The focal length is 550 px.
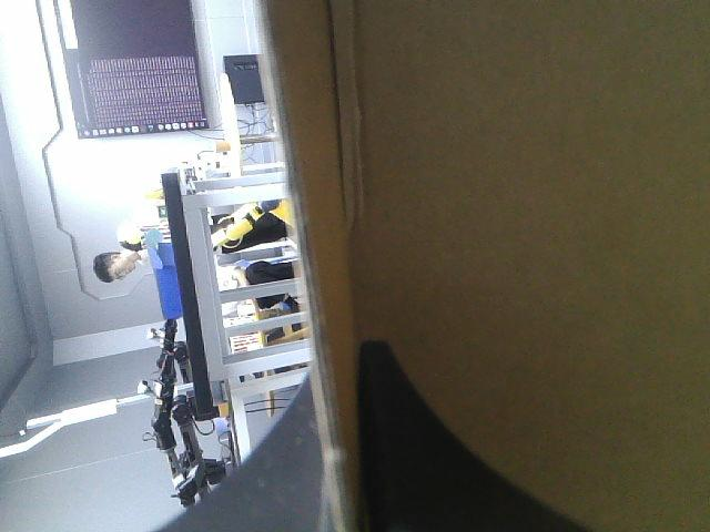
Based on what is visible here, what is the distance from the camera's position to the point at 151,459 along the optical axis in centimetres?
312.3

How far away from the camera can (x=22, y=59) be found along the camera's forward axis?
3680 millimetres

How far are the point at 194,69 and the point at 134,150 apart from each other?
73.8 cm

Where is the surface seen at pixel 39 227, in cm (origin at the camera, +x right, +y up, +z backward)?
(-217.4, 7.7, -387.4)

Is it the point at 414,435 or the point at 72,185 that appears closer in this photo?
the point at 414,435

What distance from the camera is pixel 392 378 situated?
0.097 m

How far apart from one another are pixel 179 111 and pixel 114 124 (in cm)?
45.4

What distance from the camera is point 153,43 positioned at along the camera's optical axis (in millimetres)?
3960

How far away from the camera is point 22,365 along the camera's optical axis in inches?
148.98

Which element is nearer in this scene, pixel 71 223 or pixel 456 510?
pixel 456 510

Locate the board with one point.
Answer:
[533, 222]

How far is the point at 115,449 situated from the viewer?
3194mm

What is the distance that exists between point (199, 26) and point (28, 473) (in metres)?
3.019

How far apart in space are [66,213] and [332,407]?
14.193 ft

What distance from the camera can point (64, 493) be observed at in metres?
2.910

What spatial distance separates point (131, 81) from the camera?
12.969 ft

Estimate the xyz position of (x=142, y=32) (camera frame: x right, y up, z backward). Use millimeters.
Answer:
(-1473, 1465, -3925)

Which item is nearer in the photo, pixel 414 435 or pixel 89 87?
pixel 414 435
